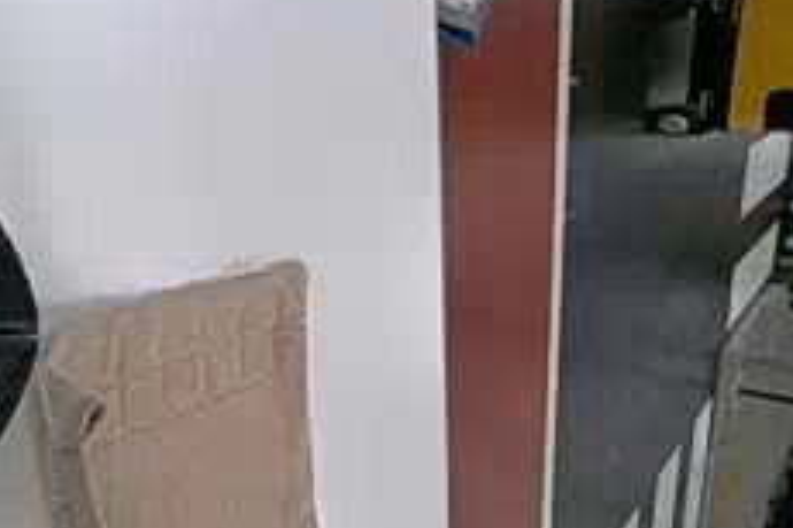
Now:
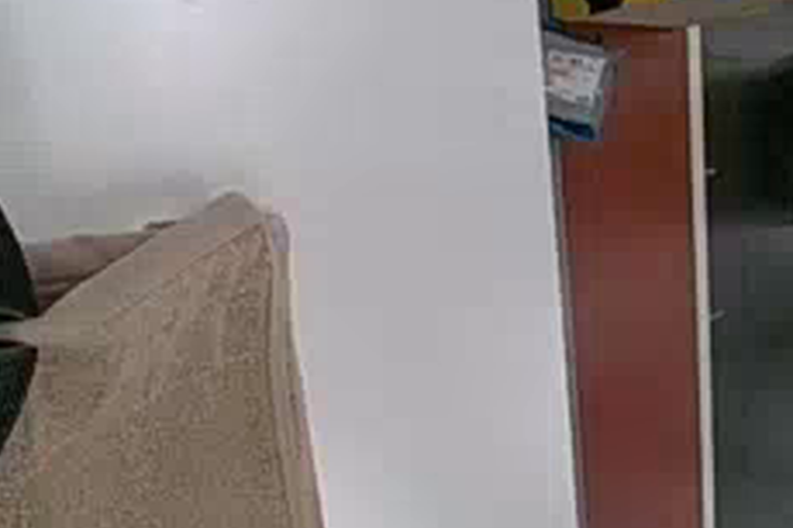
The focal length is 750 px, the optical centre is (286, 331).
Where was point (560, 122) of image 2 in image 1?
[446, 28]
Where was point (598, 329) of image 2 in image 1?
[467, 225]
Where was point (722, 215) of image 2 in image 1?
[582, 124]
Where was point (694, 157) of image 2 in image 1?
[561, 67]
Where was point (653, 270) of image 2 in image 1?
[518, 172]
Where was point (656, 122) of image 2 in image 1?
[530, 32]
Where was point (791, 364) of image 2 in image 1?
[629, 262]
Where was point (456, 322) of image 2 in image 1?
[366, 195]
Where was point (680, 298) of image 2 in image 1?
[540, 199]
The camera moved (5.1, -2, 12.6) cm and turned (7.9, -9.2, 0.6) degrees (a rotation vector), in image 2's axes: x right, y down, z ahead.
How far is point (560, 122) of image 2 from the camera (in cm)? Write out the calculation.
Same point in image 1: (446, 28)
Lens distortion: small
With the camera's turn undone = (446, 28) rotated by (-7.9, 9.2, -0.6) degrees = (564, 129)
Parallax in y = 129 - 122 = 7 px, too small to triangulate
Depth by eye ≈ 180.5 cm
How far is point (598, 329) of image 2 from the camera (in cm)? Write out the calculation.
Same point in image 1: (467, 225)
Lens distortion: small
With the camera's turn undone = (467, 225) rotated by (-7.9, 9.2, -0.6) degrees = (598, 324)
Parallax in y = 324 - 329 = -5 px, too small to triangulate
Depth by eye ≈ 221.7 cm
